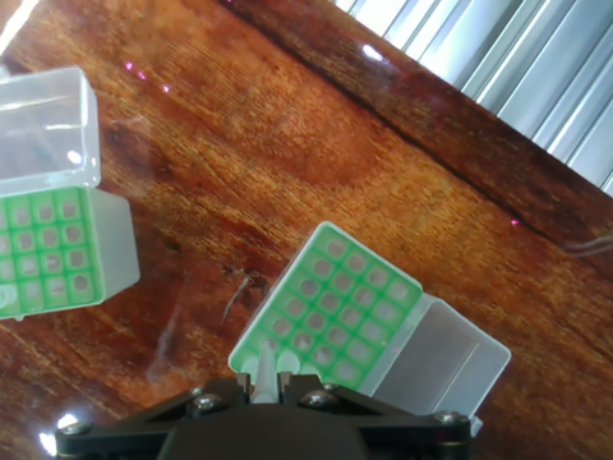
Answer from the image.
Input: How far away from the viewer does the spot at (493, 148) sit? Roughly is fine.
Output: 55 centimeters
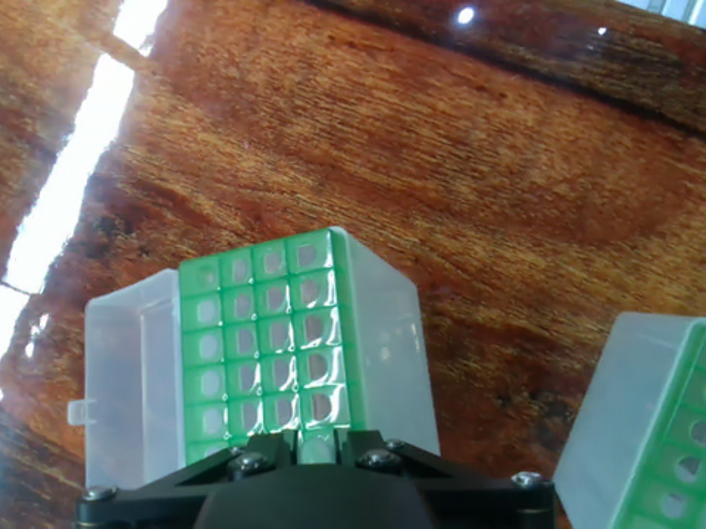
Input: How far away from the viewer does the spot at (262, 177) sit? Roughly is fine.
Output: 45 centimeters
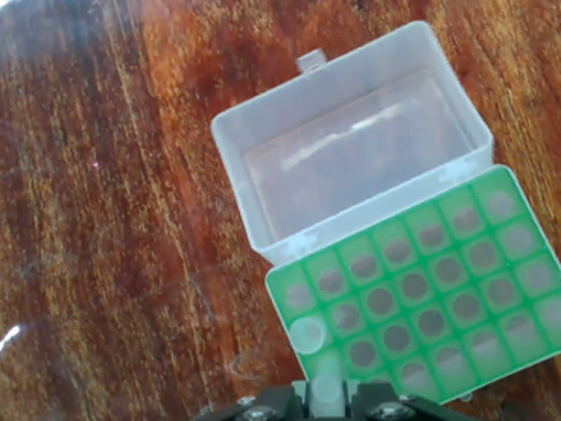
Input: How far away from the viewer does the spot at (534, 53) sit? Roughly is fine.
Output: 43 centimeters
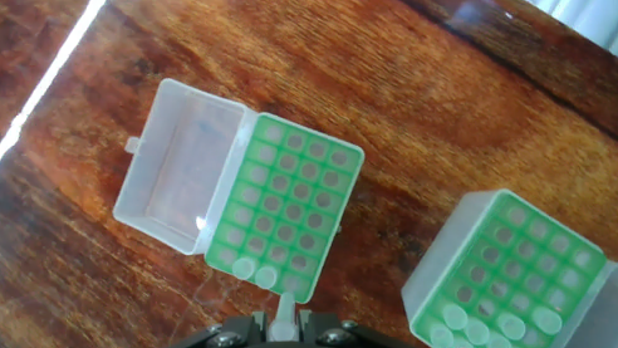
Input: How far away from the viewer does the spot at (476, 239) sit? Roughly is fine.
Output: 41 centimeters
